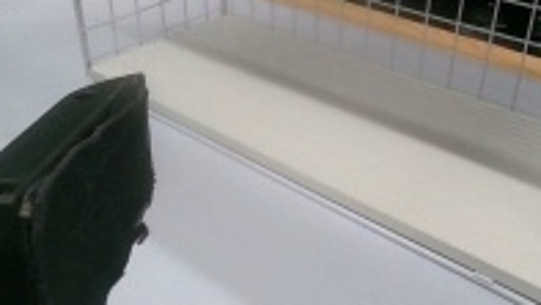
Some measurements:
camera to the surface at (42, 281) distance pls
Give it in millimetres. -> Maybe 72 millimetres.
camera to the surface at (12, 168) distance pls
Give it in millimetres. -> Maybe 74 millimetres.
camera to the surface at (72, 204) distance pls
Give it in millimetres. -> Maybe 77 millimetres.
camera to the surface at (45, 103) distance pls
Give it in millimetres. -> Maybe 460 millimetres.
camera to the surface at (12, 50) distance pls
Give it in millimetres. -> Maybe 535 millimetres.
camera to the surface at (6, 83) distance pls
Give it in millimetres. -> Maybe 487 millimetres.
